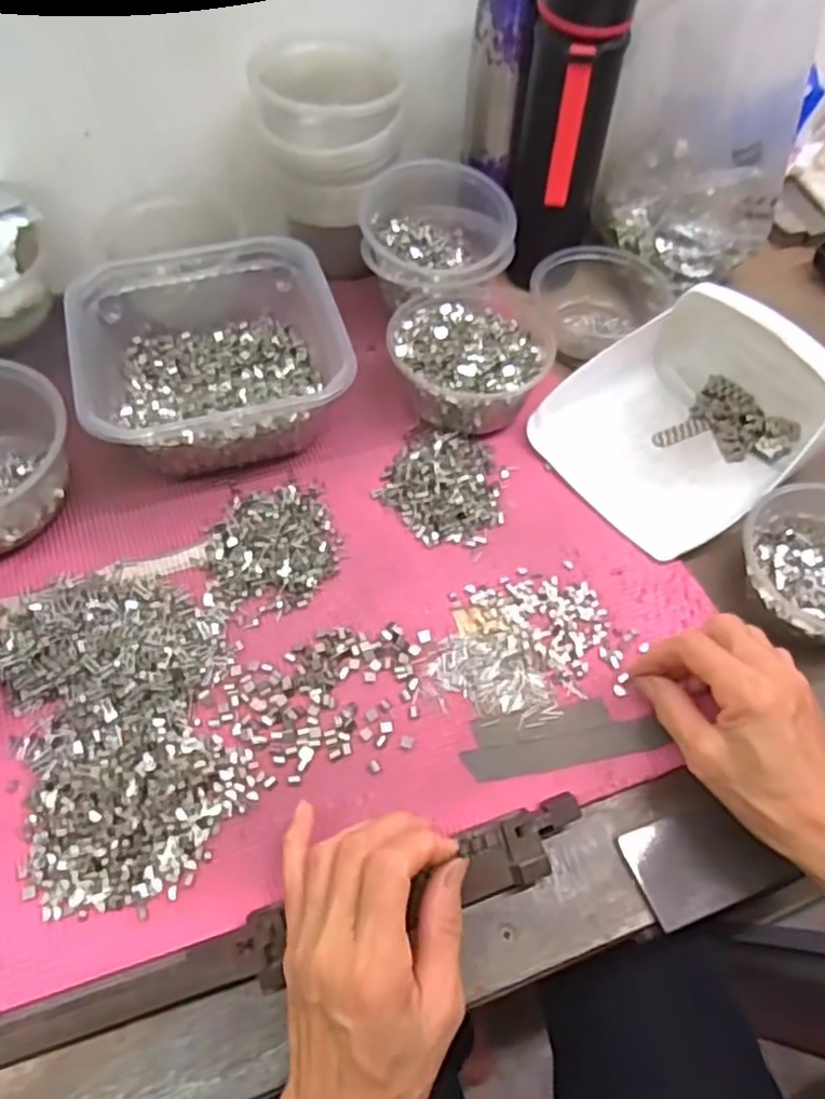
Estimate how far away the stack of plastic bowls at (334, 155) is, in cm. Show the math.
Endpoints: (330, 35), (330, 278)
Physical span ≈ 18.9 cm
Span in the image = 278 − 35 = 243 px
Focal length ≈ 740 px
Distance = focal length × physical span ÷ span in the image = 740 × 18.9 ÷ 243 = 57.6 cm
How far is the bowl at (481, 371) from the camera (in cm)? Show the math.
Endpoints: (387, 350), (556, 350)
Physical span ≈ 12.4 cm
Span in the image = 556 − 387 = 169 px
Distance = focal length × physical span ÷ span in the image = 740 × 12.4 ÷ 169 = 54.3 cm
